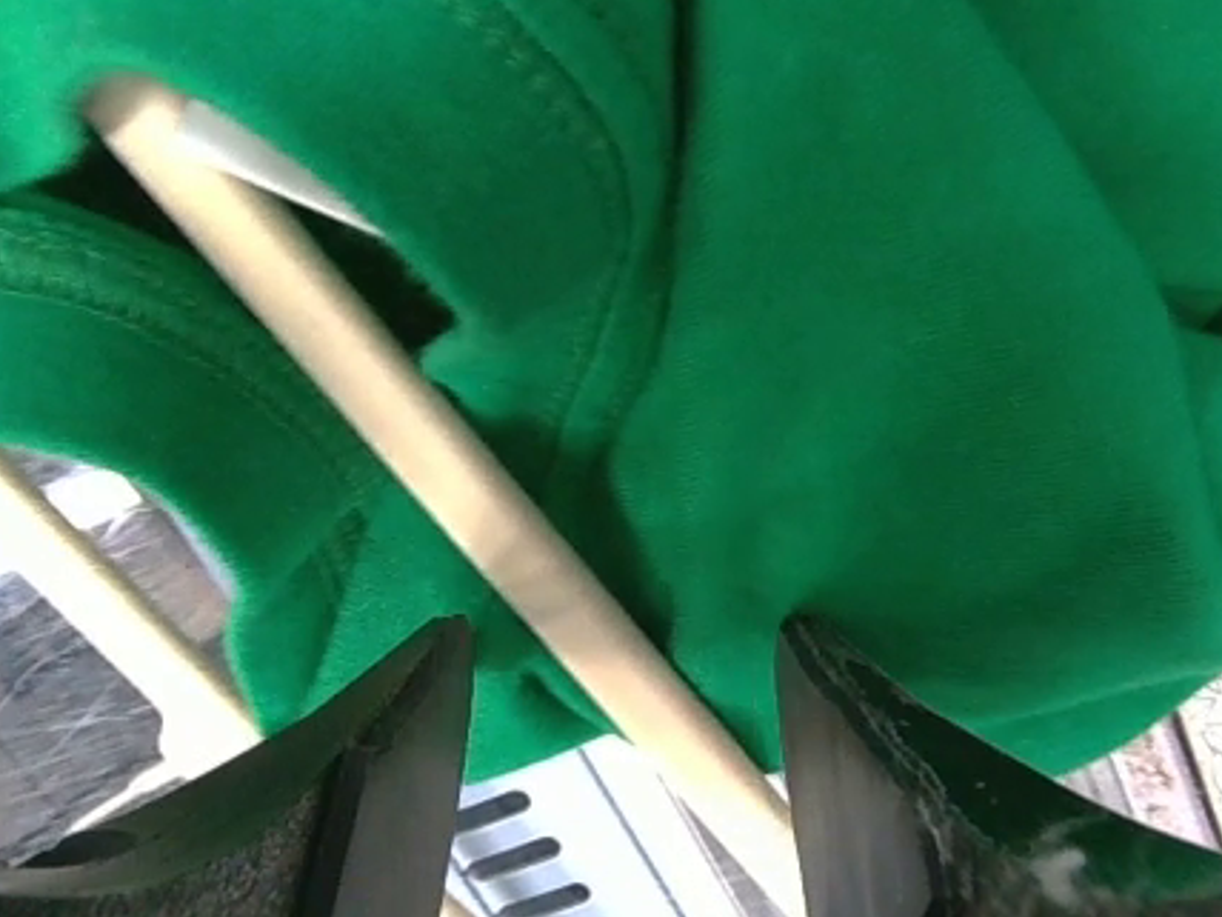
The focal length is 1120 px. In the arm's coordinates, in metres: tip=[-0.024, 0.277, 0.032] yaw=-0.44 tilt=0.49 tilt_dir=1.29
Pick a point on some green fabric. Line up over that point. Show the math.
Green fabric: at (966, 224)
Spot straight below the gripper: (624, 640)
Gap right in the image ≈ 0.035 m
Gap up in the image ≈ 0.057 m
Image right, in the arm's axes = (cos(yaw), sin(yaw)) = (cos(-0.44), sin(-0.44)) = (0.905, -0.426)
Image up, in the arm's axes = (-sin(yaw), cos(yaw)) = (0.426, 0.905)
Move = gap right · image right + gap up · image up = 0.035 · (0.905, -0.426) + 0.057 · (0.426, 0.905) = (0.056, 0.037) m
New position = tip + move = (-0.024, 0.277) + (0.056, 0.037) = (0.032, 0.314) m
Length of the move = √(0.056² + 0.037²) = 0.067 m
Lined up already (within 0.02 m)? 0.067 ≥ 0.02, so no
